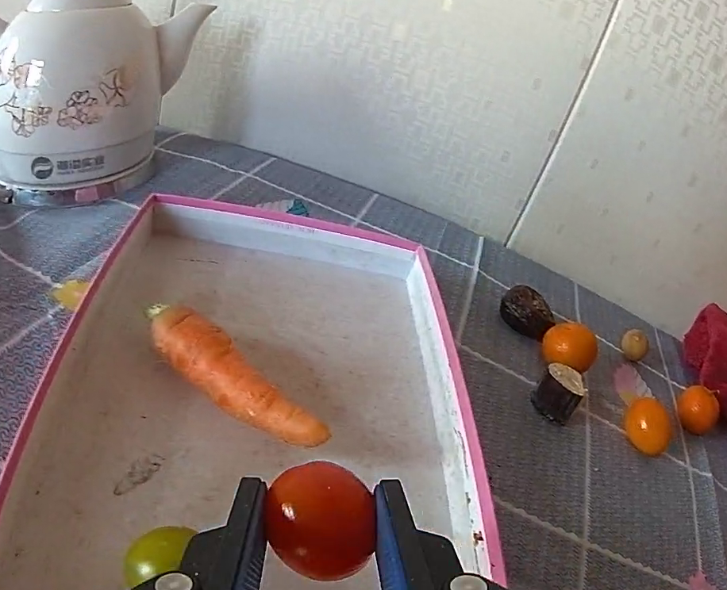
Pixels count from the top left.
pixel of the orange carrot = <235, 375>
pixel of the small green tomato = <155, 553>
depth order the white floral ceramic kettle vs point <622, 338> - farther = Point <622, 338>
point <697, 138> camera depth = 35.1 centimeters
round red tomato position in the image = <320, 519>
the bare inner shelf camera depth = Bare inner shelf not found
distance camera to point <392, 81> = 40.9 centimeters
